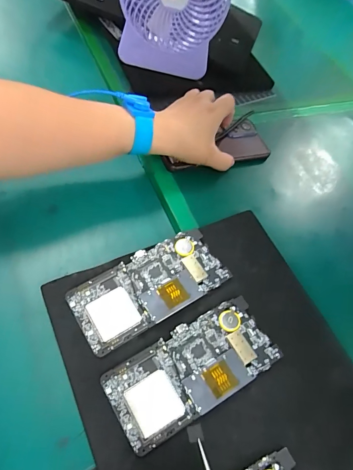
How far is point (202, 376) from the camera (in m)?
0.280
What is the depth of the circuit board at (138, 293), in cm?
31.5
